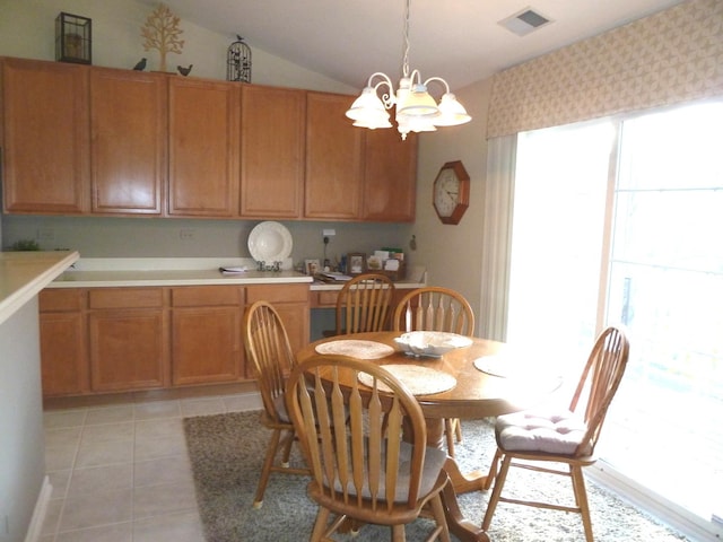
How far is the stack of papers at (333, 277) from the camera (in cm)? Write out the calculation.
Edge pixels: (315, 275), (351, 278)
Physical size ≈ 30.0 cm
Size in pixels = √((351 − 315)² + (278 − 275)²) = 36 px
Focal length ≈ 520 px
Depth = focal length × physical size / size in pixels = 520 × 30.0 / 36 = 433.3 cm
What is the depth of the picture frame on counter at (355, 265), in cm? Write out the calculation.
Edge pixels: (356, 252), (356, 274)
Physical size ≈ 19.5 cm
Size in pixels = 274 − 252 = 22 px
Depth = focal length × physical size / size in pixels = 520 × 19.5 / 22 = 460.9 cm
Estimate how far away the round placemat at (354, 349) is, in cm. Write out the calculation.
Edge pixels: (319, 344), (392, 353)
Physical size ≈ 34.4 cm
Size in pixels = √((392 − 319)² + (353 − 344)²) = 74 px
Depth = focal length × physical size / size in pixels = 520 × 34.4 / 74 = 241.7 cm
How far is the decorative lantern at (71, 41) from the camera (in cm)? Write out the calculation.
Edge pixels: (73, 14), (73, 63)
Physical size ≈ 34.1 cm
Size in pixels = 63 − 14 = 49 px
Depth = focal length × physical size / size in pixels = 520 × 34.1 / 49 = 361.9 cm
